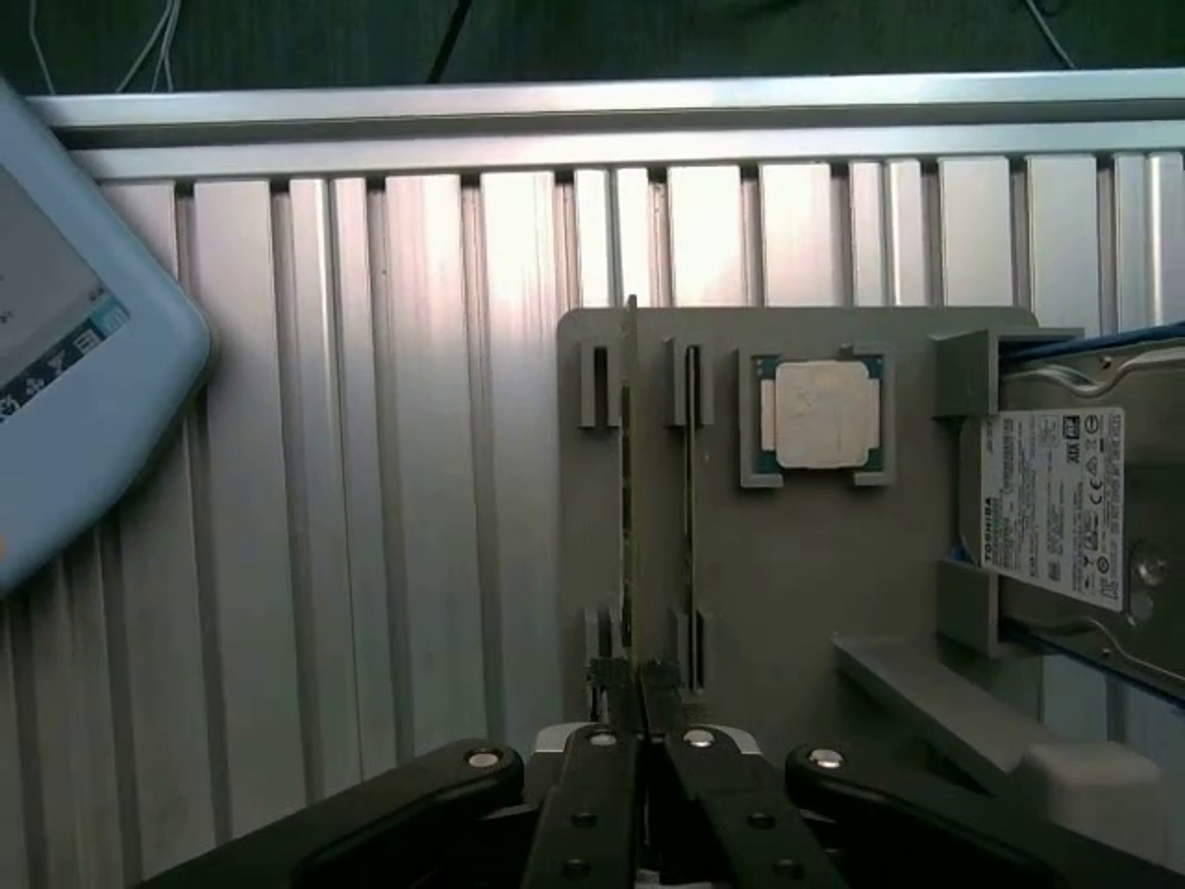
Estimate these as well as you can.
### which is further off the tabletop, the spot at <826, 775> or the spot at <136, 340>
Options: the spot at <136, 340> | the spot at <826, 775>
the spot at <826, 775>

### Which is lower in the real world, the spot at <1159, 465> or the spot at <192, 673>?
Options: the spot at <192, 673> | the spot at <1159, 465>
the spot at <192, 673>

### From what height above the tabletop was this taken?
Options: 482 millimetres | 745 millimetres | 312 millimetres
312 millimetres

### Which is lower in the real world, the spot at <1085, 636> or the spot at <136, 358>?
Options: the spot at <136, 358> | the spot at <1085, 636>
the spot at <136, 358>

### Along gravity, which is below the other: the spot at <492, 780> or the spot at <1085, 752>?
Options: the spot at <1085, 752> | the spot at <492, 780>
the spot at <1085, 752>

